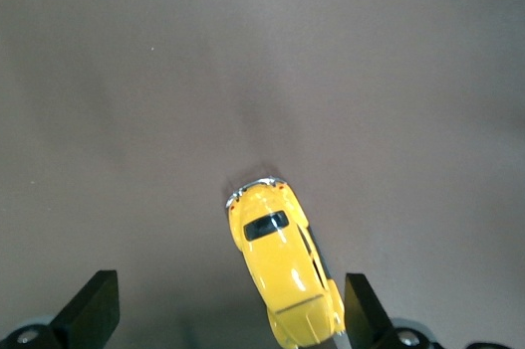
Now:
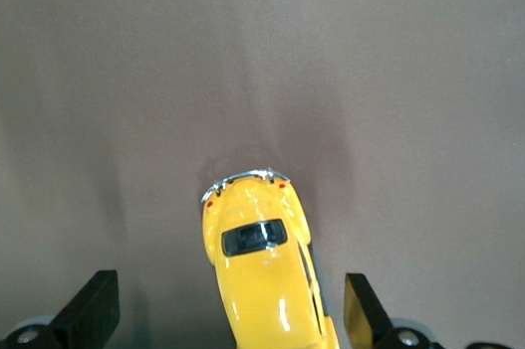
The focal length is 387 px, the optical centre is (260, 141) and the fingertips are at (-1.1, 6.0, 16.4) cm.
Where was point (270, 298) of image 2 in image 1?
[284, 267]
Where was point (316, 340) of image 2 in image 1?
[321, 292]
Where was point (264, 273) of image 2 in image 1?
[276, 249]
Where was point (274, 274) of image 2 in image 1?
[283, 249]
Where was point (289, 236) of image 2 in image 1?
[290, 221]
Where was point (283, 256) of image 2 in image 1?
[288, 235]
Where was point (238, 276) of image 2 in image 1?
[259, 254]
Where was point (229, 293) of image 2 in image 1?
[255, 269]
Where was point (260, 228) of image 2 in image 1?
[270, 218]
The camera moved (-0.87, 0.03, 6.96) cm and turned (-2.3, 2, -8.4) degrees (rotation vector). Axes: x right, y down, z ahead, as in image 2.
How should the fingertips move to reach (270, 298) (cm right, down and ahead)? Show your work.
In image 1: (284, 267)
Lens distortion: small
Without the rotation = (284, 267) rotated by (2.3, -2, 8.4) degrees = (253, 251)
Shift in y = 251 − 298 = -47 px
Pixels from centre = 251 − 141 = 110 px
Depth = (focal length × move down − pixels from centre × move ahead) / shift = (387 × 0.03 − 110 × 6.96) / (-47) = (11.61 − 765.6) / (-47) = -753.99 / (-47) = 16.0 cm
Right of the camera = (x − centre x) × depth / focal length = (270 − 260) × 16.0 / 387 = 0.4 cm
Down from the camera = (y − centre y) × depth / focal length = (298 − 141) × 16.0 / 387 = 6.5 cm
From the fingertips = (right, down, depth) − fingertips = (0.4, 6.5, 16.0) − (-1.1, 6.0, 16.4) = (1.5, 0.5, -0.4) cm
Is that point where the fingertips would close? yes
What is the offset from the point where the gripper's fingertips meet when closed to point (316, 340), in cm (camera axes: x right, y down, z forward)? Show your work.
In image 1: (321, 292)
Lens distortion: small
Without the rotation = (321, 292) rotated by (2.3, -2, 8.4) degrees = (285, 280)
Shift in y = 280 − 340 = -60 px
Pixels from centre = 280 − 141 = 139 px
Depth = (focal length × move down − pixels from centre × move ahead) / shift = (387 × 0.03 − 139 × 6.96) / (-60) = (11.61 − 967.44) / (-60) = -955.83 / (-60) = 15.9 cm
Right of the camera = (x − centre x) × depth / focal length = (316 − 260) × 15.9 / 387 = 2.3 cm
Down from the camera = (y − centre y) × depth / focal length = (340 − 141) × 15.9 / 387 = 8.2 cm
From the fingertips = (right, down, depth) − fingertips = (2.3, 8.2, 15.9) − (-1.1, 6.0, 16.4) = (3.4, 2.2, -0.5) cm
Is that point where the fingertips would close? no
